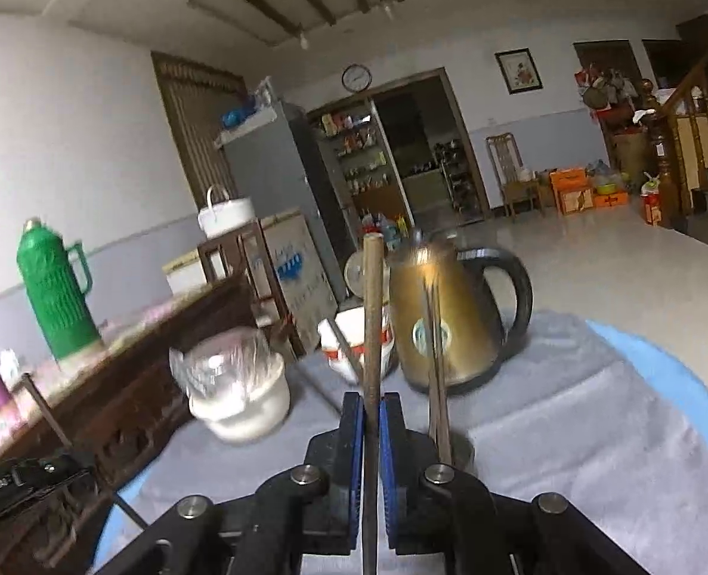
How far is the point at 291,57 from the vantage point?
3.873 metres

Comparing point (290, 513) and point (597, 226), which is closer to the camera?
point (290, 513)

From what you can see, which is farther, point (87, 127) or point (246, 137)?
point (246, 137)

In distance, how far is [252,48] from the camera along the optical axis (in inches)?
124.69

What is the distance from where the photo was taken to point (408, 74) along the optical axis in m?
3.921

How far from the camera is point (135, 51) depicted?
1.937m

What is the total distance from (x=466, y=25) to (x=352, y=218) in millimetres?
2877

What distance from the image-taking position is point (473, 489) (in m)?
0.070

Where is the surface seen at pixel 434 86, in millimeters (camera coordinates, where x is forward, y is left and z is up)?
(4086, -997, 2567)

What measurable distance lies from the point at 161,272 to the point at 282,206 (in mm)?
1227

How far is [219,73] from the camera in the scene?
310.1cm

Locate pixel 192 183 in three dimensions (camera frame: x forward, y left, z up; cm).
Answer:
(245.4, 118.7, 77.6)

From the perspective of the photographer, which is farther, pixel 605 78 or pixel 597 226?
pixel 605 78

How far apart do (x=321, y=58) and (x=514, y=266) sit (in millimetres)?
4563

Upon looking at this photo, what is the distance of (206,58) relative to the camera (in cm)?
283.6

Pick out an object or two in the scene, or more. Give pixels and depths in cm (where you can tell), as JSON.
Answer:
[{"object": "brown chopstick", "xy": [373, 315]}, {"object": "gold kettle", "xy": [450, 315], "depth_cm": 46.6}, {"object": "white red-banded bowl", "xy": [354, 348]}]

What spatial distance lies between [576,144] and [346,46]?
3.096 meters

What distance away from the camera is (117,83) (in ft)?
5.803
